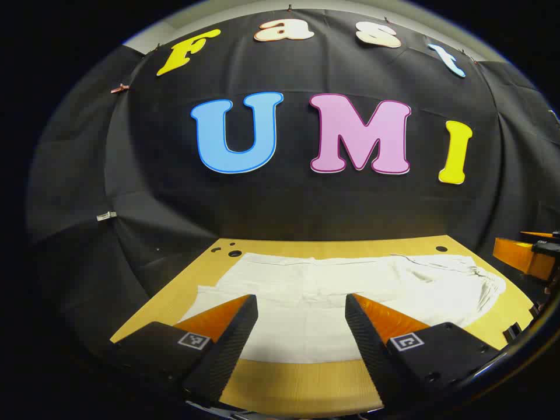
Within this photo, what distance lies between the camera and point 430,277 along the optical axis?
33.9 centimetres

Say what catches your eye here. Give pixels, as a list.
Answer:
- table (304, 385)

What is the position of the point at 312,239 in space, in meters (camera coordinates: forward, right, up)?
(0.652, 0.115, -0.120)

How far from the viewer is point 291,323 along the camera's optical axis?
0.989ft

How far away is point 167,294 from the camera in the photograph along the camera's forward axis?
0.397m

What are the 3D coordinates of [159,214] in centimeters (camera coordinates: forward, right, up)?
(65.1, -49.7, -2.0)

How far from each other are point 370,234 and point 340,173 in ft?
0.915

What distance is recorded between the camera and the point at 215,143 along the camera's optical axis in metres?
0.519

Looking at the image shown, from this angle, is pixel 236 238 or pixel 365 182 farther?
pixel 236 238

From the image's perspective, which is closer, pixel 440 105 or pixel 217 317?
pixel 217 317

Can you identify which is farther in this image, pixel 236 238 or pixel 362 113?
pixel 236 238

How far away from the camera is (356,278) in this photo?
0.428 metres

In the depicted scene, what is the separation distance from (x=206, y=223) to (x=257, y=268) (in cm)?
30.2

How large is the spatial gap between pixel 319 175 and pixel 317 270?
0.316 m

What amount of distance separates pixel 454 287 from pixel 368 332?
0.434m

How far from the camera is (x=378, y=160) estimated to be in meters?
0.478

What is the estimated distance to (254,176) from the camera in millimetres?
564

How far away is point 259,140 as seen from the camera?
0.502 metres
